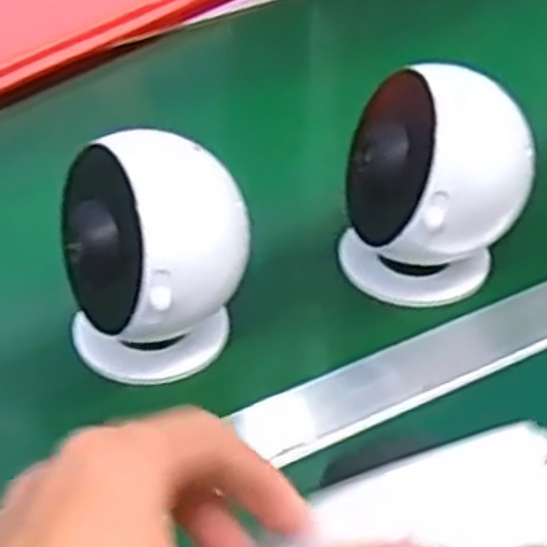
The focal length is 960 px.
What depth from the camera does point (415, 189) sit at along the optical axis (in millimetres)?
511

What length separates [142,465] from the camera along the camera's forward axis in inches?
8.62

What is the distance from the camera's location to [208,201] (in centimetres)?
47.8

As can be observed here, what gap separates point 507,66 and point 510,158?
1383 millimetres

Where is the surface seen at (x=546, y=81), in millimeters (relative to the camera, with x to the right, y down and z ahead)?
(495, -351, 1840)

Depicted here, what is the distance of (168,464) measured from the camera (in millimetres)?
228

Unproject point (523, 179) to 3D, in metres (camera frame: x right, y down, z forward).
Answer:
(0.131, -0.049, 0.528)

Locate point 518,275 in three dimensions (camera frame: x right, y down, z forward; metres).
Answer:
(0.479, 0.007, 1.956)

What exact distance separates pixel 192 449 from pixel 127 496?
0.039 metres

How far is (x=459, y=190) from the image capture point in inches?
19.72

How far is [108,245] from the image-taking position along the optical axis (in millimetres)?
474

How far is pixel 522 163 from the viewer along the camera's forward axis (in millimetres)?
527

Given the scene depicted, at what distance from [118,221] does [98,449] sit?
255mm

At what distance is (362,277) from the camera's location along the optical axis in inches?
22.83

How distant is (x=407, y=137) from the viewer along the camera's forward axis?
521 millimetres

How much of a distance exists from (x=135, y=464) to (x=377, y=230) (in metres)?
0.345
